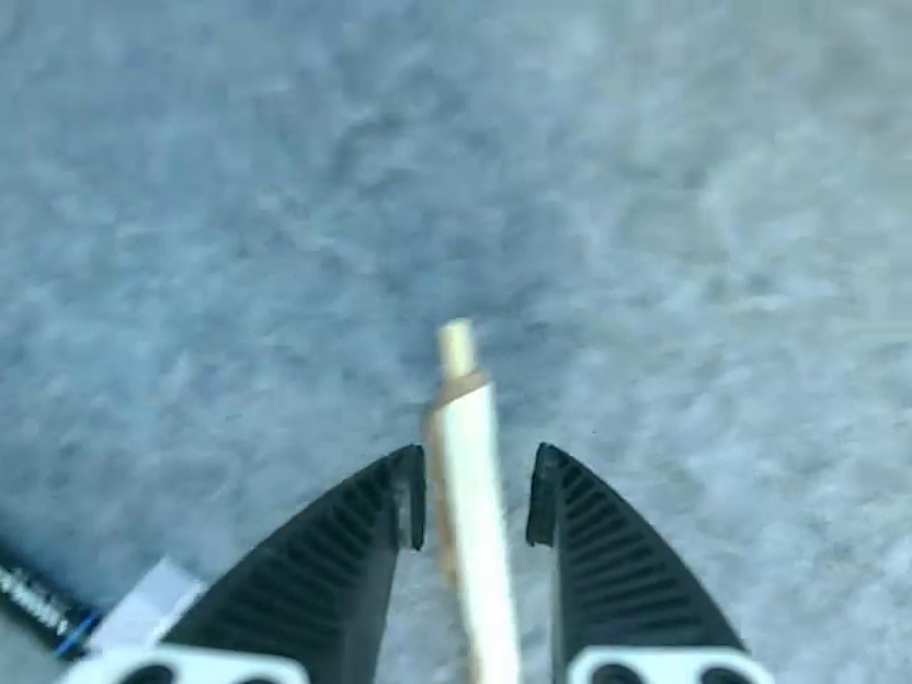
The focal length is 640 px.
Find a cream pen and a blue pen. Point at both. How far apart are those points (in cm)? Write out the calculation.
Cream pen: pixel (465, 441), depth: about 13.6 cm
Blue pen: pixel (37, 610), depth: about 13.6 cm
Difference across the image: about 9.8 cm
Depth difference = 13.6 - 13.6 = 0.0 cm
Total distance = sqrt(difference across the image^2 + depth difference^2) = sqrt(9.8^2 + 0.0^2) = 9.8 cm
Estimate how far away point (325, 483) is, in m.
0.14
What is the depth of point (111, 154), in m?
0.13
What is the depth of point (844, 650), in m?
0.15
